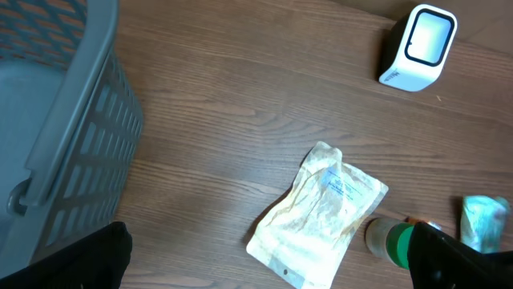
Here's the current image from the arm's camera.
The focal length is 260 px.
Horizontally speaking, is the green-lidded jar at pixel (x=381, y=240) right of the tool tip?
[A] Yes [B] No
[A] Yes
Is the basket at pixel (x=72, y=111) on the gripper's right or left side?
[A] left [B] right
[A] left
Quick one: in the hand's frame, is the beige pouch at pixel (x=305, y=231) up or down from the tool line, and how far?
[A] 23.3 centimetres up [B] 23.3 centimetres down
[B] 23.3 centimetres down
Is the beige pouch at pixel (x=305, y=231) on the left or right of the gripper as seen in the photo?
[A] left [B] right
[B] right
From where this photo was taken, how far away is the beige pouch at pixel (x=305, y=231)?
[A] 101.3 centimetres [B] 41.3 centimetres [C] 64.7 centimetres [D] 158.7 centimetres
[B] 41.3 centimetres
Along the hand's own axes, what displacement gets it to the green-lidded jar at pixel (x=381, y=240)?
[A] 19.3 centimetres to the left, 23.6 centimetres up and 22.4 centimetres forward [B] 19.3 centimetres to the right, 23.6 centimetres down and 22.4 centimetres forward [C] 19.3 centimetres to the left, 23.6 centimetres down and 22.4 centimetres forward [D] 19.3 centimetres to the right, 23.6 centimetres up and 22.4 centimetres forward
[B] 19.3 centimetres to the right, 23.6 centimetres down and 22.4 centimetres forward
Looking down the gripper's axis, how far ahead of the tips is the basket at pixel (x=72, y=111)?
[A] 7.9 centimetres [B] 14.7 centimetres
[A] 7.9 centimetres
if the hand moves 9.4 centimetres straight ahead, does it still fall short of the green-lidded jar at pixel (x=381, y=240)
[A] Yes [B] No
[A] Yes
